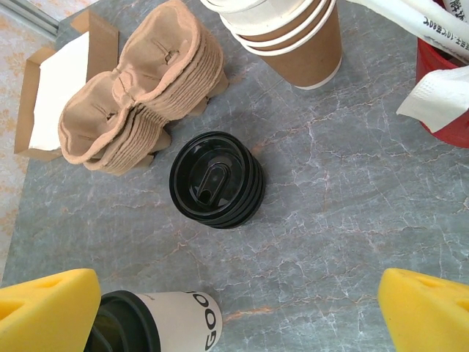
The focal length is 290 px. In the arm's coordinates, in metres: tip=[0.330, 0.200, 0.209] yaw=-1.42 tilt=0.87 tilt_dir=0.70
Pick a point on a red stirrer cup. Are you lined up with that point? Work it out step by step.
Red stirrer cup: pixel (457, 130)
Spot straight below the gripper: (352, 261)
Gap right in the image ≈ 0.087 m
Gap up in the image ≈ 0.090 m
Image right, in the arm's axes = (cos(yaw), sin(yaw)) = (cos(-1.42), sin(-1.42)) = (0.150, -0.989)
Image up, in the arm's axes = (-sin(yaw), cos(yaw)) = (0.989, 0.150)
Move = gap right × image right + gap up × image up = 0.087 × (0.150, -0.989) + 0.090 × (0.989, 0.150) = (0.102, -0.073) m
Goal = tip + move = (0.330, 0.200) + (0.102, -0.073) = (0.432, 0.127) m
Distance to move = √(0.102² + (-0.073)²) = 0.125 m
Lined up (within 0.02 m)? 0.125 ≥ 0.02, so no
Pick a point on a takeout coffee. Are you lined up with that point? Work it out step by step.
Takeout coffee: pixel (176, 319)
Spot straight below the gripper: (352, 261)
Gap right in the image ≈ -0.121 m
Gap up in the image ≈ -0.043 m
Image right, in the arm's axes = (cos(yaw), sin(yaw)) = (cos(-1.42), sin(-1.42)) = (0.150, -0.989)
Image up, in the arm's axes = (-sin(yaw), cos(yaw)) = (0.989, 0.150)
Move = gap right × image right + gap up × image up = -0.121 × (0.150, -0.989) + (-0.043) × (0.989, 0.150) = (-0.061, 0.113) m
Goal = tip + move = (0.330, 0.200) + (-0.061, 0.113) = (0.269, 0.313) m
Distance to move = √((-0.061)² + 0.113²) = 0.128 m
Lined up (within 0.02 m)? 0.128 ≥ 0.02, so no
